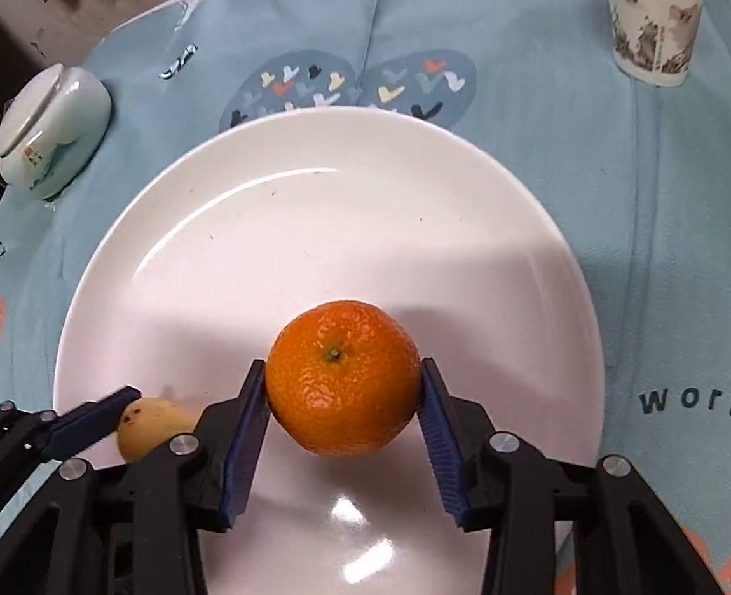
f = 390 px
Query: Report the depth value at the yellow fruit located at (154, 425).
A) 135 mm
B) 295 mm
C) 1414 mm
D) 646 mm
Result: A
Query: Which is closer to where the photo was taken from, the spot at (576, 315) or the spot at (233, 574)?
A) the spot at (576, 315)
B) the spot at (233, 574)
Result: A
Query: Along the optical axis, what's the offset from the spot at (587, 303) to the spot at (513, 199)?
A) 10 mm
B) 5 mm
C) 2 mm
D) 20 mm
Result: D
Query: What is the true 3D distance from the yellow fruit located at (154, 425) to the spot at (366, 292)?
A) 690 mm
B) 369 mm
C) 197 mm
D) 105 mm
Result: D
